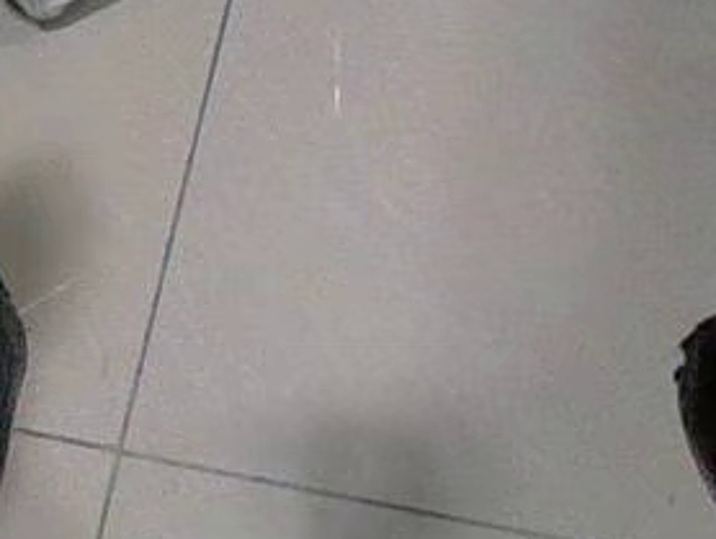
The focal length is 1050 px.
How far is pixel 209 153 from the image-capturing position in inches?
29.08

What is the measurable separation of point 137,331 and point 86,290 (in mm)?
47

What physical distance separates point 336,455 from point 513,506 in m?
0.119

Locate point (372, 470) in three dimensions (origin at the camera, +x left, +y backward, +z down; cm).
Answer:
(-0.8, -68.6, 13.2)

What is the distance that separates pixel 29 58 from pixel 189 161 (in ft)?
0.475

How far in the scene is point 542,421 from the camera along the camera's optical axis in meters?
0.701

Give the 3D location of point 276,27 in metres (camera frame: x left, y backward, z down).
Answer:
(0.061, -0.766, -0.179)

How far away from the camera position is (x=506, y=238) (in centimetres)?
73.6

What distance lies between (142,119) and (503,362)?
30.6cm

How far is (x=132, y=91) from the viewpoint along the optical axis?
2.450ft

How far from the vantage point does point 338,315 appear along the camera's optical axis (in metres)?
0.715

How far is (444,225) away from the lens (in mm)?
736

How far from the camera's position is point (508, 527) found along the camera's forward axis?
68.0 centimetres

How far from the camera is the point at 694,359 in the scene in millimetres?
104

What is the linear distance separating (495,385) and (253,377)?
16.2 cm

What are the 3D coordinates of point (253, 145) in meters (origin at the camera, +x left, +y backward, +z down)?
(0.076, -0.743, -0.088)

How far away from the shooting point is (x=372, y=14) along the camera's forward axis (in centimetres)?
77.3

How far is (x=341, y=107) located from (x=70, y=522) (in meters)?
0.342
